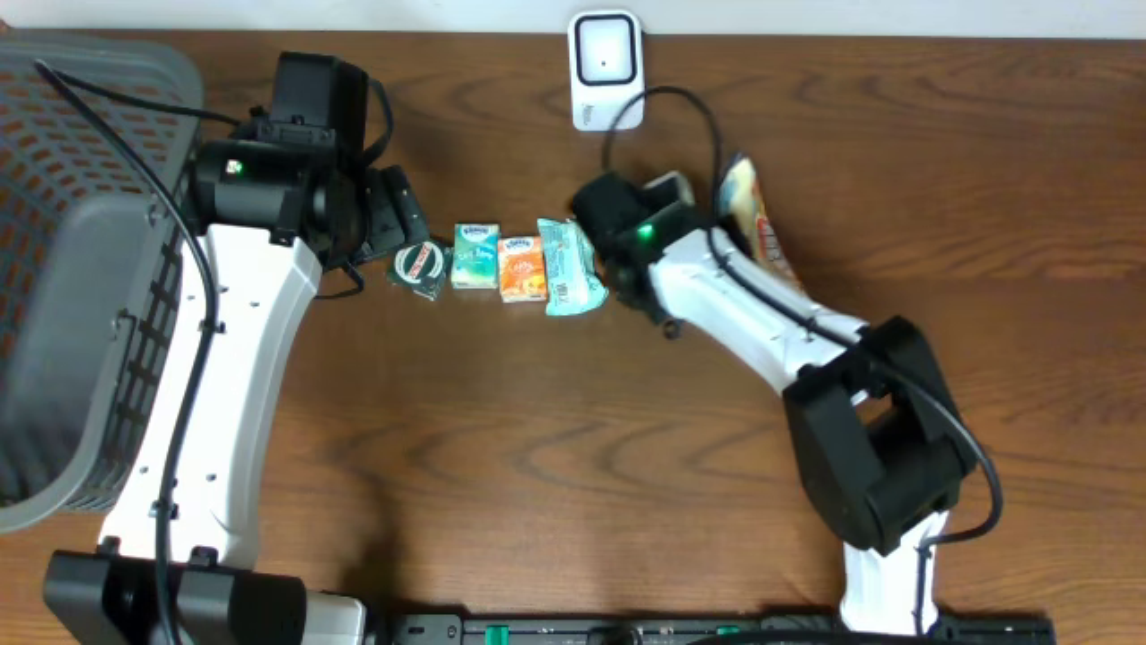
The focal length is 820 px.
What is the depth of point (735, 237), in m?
0.818
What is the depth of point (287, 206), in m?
0.455
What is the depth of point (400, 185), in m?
0.676
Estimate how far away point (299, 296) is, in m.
0.473
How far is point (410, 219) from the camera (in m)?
0.672
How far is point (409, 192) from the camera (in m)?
0.671
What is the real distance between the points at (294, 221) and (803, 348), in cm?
31.4
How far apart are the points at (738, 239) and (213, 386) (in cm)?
53.5
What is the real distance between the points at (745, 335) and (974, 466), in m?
0.165
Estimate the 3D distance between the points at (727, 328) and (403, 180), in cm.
29.4
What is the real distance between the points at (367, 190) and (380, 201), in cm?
1.3
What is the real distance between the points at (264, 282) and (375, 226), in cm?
21.2
